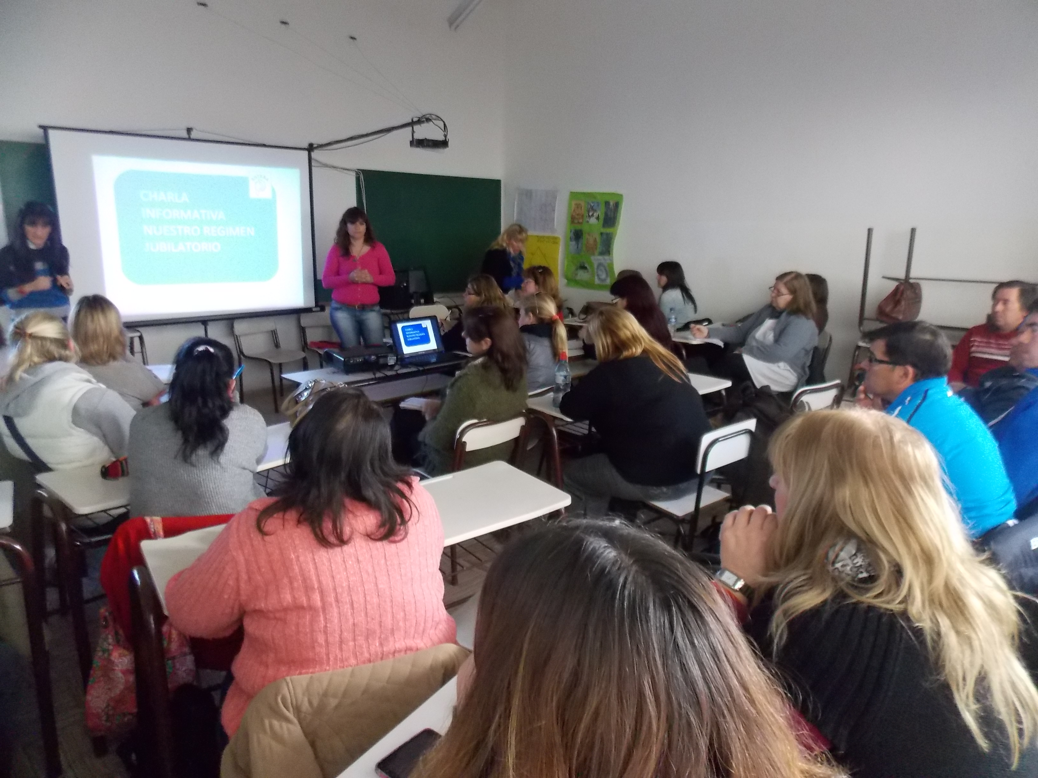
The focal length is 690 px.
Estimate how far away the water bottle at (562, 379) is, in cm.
301.1
